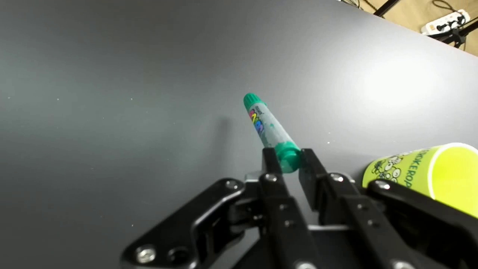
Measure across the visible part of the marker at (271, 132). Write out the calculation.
Physical size ≈ 1.9 cm
Edges: (261, 140), (281, 125)
Size in the image = √((281 - 261)² + (140 - 125)²) = 25 px
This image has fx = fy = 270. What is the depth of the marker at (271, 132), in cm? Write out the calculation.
Depth = focal length · physical size / size in the image = 270 · 1.9 / 25 = 20.5 cm
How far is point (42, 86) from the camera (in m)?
0.28
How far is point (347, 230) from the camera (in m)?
0.09
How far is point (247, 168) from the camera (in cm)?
31.3
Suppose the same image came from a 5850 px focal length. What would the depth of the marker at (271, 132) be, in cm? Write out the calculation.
Depth = focal length · physical size / size in the image = 5850 · 1.9 / 25 = 444.6 cm
